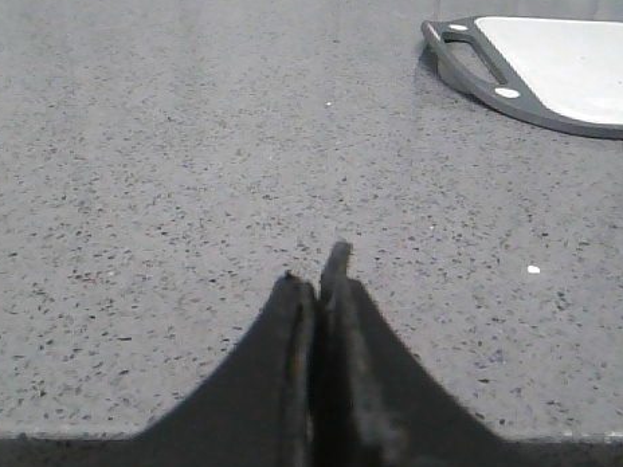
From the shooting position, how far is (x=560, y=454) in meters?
0.189

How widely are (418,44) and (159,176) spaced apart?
0.280 meters

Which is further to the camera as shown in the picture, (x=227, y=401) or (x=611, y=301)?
(x=611, y=301)

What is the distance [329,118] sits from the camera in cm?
37.1

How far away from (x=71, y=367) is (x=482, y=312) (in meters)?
0.135

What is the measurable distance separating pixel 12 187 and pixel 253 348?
0.231 m

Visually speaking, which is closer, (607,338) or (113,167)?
(607,338)

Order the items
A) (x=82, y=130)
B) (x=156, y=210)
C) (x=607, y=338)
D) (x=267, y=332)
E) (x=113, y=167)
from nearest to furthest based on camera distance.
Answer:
(x=267, y=332) → (x=607, y=338) → (x=156, y=210) → (x=113, y=167) → (x=82, y=130)

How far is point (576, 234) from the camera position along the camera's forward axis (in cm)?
28.0

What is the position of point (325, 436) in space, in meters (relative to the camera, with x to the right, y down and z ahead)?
(0.002, 0.029, 0.097)

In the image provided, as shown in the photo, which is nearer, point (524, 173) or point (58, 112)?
point (524, 173)

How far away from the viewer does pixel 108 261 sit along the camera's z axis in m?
0.247

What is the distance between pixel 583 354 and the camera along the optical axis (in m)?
0.218

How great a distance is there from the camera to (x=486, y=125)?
1.228 ft

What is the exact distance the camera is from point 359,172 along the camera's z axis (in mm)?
318

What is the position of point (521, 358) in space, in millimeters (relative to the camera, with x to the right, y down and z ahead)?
(67, 40, 215)

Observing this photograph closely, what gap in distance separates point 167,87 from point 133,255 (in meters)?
0.177

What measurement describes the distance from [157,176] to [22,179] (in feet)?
0.189

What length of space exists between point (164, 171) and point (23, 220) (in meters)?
0.066

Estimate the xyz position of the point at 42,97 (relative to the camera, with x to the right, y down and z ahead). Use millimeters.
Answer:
(-153, -77, 374)

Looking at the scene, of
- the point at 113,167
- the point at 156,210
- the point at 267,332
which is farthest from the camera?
the point at 113,167

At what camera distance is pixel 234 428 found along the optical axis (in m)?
0.072

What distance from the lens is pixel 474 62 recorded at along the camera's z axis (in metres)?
0.473
